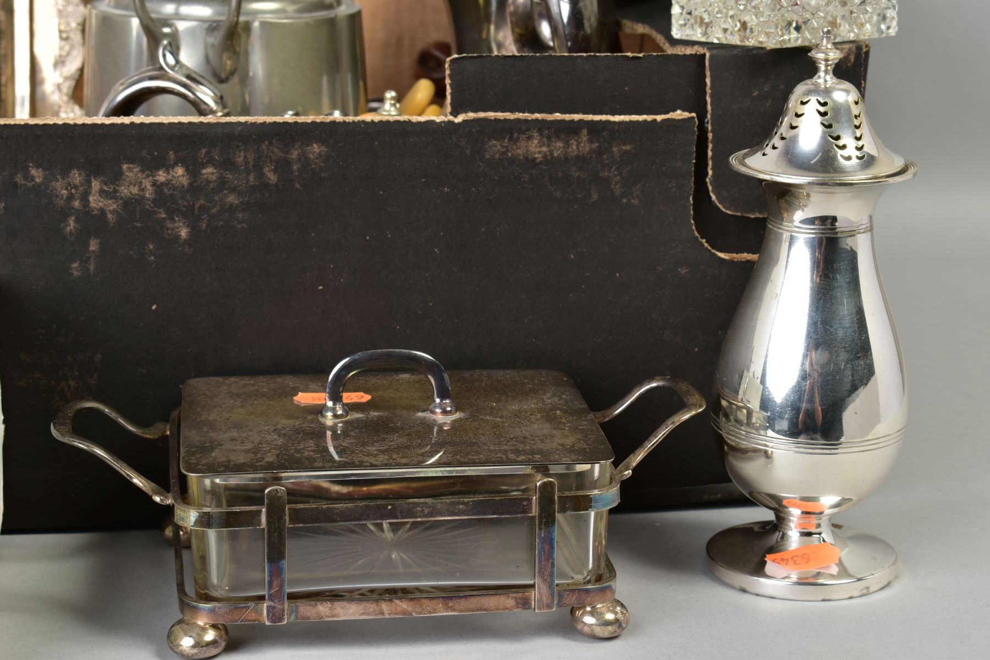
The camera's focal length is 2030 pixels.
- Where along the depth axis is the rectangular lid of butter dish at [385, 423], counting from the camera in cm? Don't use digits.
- Sixty-nine centimetres
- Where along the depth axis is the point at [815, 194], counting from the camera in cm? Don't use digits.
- Sixty-eight centimetres
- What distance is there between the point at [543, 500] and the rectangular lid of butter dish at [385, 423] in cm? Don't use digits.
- Six centimetres
